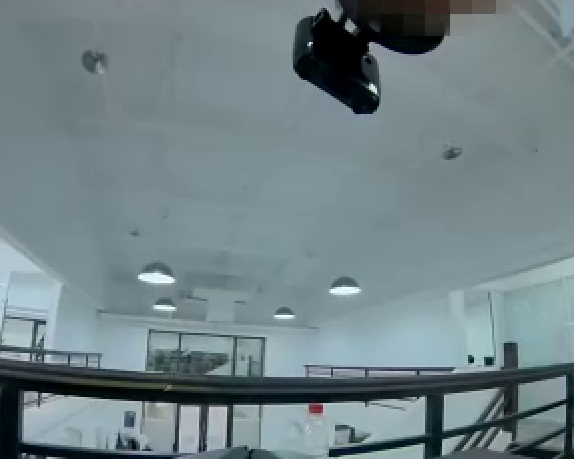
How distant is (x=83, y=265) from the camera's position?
14.797 ft

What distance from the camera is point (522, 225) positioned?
11.527 ft

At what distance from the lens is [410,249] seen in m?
5.255

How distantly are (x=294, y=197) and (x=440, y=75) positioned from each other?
254.5cm

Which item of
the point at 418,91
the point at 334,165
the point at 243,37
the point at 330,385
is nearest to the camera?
the point at 330,385

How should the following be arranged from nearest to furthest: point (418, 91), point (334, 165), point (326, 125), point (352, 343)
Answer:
point (418, 91), point (326, 125), point (334, 165), point (352, 343)

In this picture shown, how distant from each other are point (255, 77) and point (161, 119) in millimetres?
1138

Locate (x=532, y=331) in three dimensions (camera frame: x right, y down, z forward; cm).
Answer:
(441.2, 157.7, 443.7)

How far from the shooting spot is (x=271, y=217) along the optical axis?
5.114 meters

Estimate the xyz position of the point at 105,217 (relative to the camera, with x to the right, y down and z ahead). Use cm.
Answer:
(-307.8, -30.9, 469.5)

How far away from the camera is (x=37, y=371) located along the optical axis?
0.565 m

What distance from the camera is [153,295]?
6612 millimetres

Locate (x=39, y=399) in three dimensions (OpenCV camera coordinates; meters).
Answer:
(-3.719, 2.406, 3.152)

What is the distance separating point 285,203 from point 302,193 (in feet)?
1.108

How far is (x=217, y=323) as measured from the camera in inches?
269.73

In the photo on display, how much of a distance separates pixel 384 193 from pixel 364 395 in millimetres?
3986

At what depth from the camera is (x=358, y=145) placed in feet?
11.997

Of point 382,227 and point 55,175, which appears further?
point 382,227

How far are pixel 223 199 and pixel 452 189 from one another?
3.400m

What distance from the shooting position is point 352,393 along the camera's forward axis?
82.6 cm

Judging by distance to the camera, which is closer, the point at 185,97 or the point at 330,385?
the point at 330,385

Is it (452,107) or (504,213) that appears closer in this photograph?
(452,107)

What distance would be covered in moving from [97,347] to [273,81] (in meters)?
6.692
